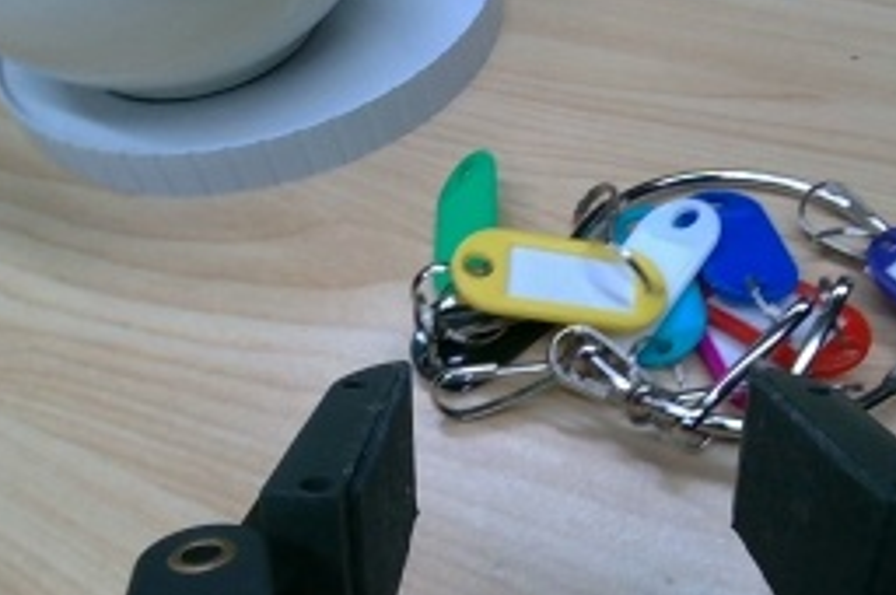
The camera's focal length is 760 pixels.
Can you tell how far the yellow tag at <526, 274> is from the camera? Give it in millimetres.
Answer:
Looks like 166 mm.
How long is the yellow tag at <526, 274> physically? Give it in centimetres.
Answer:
around 4.8 cm
